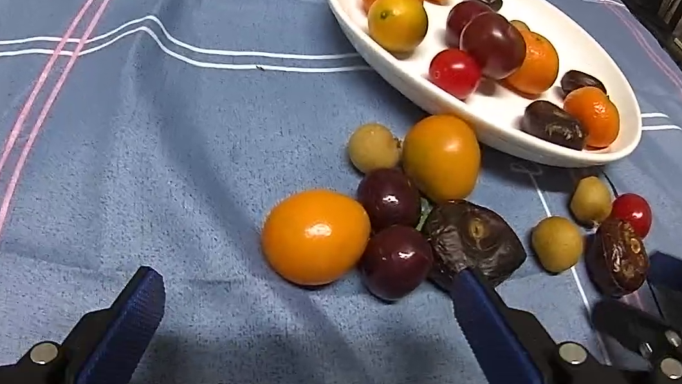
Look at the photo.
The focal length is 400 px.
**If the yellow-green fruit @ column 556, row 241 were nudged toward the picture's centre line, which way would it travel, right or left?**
Left.

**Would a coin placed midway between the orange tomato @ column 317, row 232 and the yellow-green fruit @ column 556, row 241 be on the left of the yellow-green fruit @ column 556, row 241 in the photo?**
Yes.

